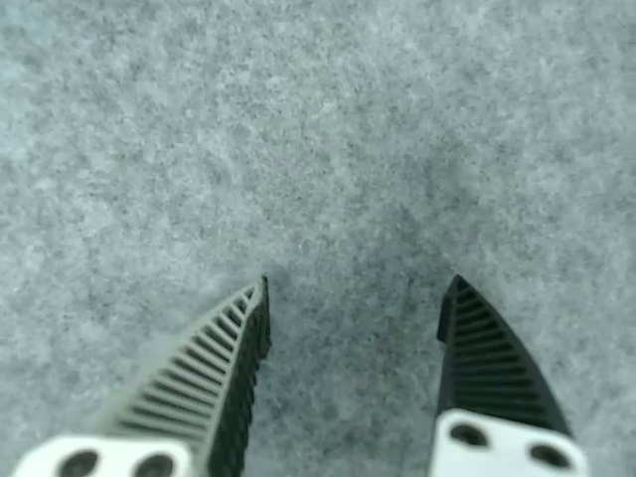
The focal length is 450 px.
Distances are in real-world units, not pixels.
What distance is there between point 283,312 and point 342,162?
4.2 centimetres

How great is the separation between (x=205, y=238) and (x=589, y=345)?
120 millimetres

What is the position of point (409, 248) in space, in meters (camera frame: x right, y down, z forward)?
(0.025, 0.002, 0.123)

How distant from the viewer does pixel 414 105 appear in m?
0.118

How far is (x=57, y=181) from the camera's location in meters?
0.102

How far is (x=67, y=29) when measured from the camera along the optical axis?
0.326 feet

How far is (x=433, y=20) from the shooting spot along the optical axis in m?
0.117

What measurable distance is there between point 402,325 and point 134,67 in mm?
94

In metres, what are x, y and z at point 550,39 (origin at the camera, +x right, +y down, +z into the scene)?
(0.065, -0.057, 0.126)

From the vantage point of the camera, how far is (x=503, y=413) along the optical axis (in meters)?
0.080

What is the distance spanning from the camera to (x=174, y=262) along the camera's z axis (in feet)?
0.360

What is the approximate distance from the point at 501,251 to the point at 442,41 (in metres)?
0.060

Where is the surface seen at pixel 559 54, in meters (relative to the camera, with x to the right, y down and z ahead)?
(0.069, -0.053, 0.127)

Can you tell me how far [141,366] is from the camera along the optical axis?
0.111 meters

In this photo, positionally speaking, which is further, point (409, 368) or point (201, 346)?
point (409, 368)

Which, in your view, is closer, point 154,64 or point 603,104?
point 154,64

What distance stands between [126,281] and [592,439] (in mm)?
148

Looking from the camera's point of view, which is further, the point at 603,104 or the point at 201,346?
the point at 603,104

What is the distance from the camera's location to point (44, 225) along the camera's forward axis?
10.3 cm

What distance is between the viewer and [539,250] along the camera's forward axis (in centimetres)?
13.2

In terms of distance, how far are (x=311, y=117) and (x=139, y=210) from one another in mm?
48
